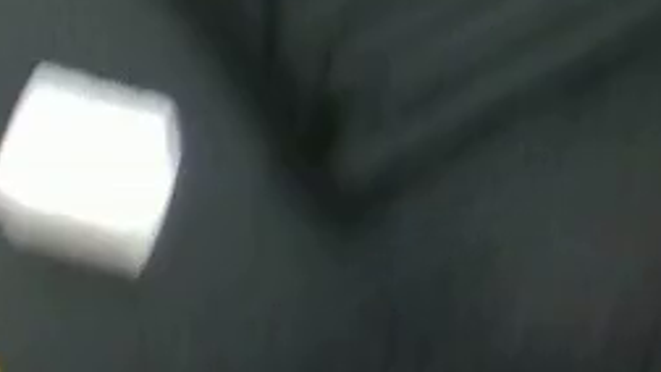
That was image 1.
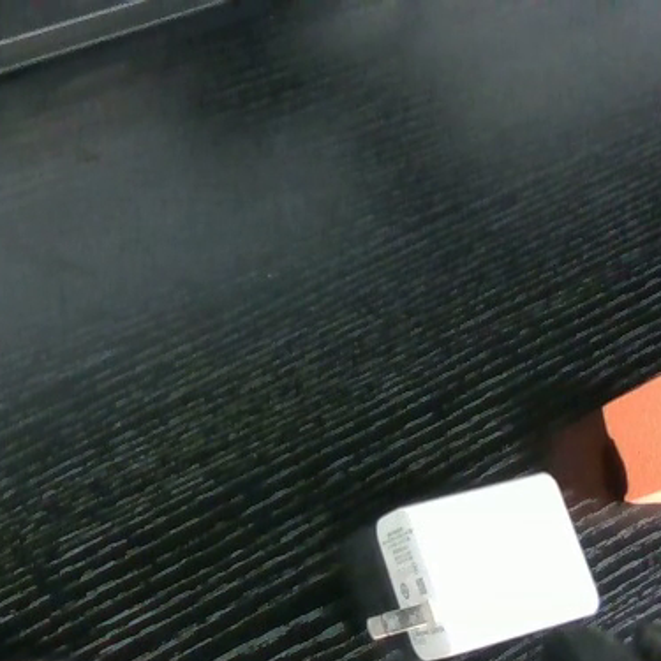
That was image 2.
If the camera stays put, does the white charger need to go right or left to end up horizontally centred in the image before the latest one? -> right
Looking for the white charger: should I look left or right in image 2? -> right
